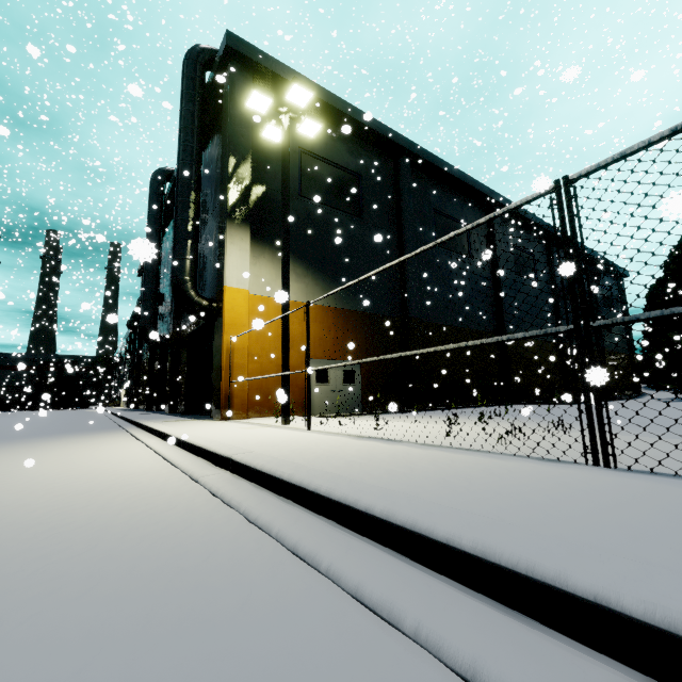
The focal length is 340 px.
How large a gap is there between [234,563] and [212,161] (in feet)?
65.3

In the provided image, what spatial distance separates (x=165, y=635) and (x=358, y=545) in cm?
107

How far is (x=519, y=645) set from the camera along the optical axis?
1.27 metres

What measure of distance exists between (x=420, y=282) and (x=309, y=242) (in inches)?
305

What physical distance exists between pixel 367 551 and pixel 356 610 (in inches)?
17.1

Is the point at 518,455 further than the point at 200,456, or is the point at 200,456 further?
the point at 200,456

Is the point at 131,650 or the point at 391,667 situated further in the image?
the point at 131,650

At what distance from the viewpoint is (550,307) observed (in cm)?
3088

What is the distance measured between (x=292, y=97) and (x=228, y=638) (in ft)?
40.5

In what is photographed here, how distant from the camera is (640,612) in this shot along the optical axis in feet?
3.73

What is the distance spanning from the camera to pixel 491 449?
14.5ft

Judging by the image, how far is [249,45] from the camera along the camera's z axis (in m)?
14.5

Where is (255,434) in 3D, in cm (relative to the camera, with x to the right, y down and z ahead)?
(-181, 197, 719)

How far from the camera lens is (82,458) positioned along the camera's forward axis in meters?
6.32

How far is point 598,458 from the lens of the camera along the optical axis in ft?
10.7

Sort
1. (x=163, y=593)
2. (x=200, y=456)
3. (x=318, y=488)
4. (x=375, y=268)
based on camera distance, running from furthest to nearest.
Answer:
(x=375, y=268)
(x=200, y=456)
(x=318, y=488)
(x=163, y=593)

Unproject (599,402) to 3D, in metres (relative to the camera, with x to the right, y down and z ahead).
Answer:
(2.50, 0.59, 3.29)

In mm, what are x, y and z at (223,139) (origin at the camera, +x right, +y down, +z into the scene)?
(-4996, -8568, 14469)

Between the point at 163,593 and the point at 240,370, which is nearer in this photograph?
the point at 163,593

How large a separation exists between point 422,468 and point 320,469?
3.43 ft

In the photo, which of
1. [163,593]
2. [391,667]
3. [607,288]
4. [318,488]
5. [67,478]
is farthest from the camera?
[607,288]

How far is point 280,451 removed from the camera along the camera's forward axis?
4793mm

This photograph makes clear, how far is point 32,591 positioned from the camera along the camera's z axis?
185cm
